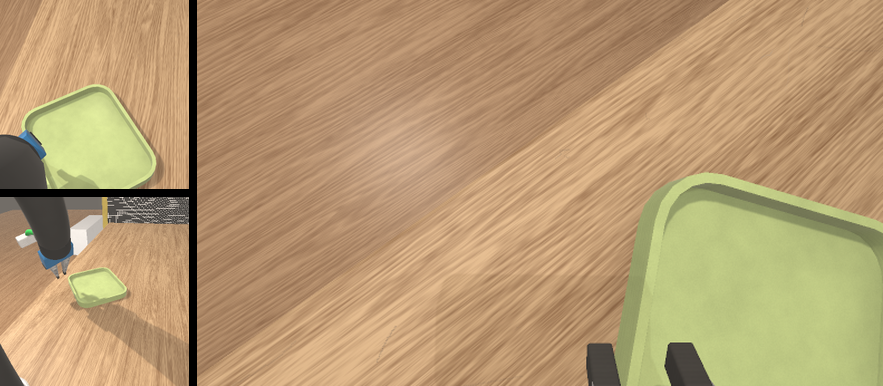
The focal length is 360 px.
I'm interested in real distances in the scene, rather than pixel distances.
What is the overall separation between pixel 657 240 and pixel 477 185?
0.317ft

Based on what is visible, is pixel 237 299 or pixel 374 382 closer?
pixel 374 382

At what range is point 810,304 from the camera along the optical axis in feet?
0.70

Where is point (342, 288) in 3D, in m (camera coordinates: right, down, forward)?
(-0.093, 0.045, 0.169)

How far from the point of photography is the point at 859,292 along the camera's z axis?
22.1cm

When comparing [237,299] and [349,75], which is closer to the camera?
[237,299]

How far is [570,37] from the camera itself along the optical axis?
2.928ft

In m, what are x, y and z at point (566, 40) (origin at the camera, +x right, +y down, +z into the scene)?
(0.066, -0.376, 0.889)

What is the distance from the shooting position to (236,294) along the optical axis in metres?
0.68

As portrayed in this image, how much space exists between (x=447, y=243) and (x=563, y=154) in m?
0.08

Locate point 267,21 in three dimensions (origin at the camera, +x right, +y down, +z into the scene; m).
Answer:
(-0.576, -0.364, 0.760)

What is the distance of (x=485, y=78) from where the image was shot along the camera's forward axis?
83.5 cm

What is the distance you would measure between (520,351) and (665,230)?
0.10 meters

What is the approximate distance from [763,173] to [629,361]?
143 millimetres

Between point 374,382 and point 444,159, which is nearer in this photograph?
point 374,382

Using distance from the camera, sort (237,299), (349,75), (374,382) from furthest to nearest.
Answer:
(349,75), (237,299), (374,382)

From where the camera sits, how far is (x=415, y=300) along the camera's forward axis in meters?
0.17

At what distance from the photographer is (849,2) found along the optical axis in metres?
0.26

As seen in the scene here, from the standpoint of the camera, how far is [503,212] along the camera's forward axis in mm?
189

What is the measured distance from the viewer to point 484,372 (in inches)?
6.93

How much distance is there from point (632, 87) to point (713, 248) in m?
0.10

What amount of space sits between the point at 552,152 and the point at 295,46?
82.4 cm

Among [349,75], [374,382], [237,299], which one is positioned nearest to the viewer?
[374,382]
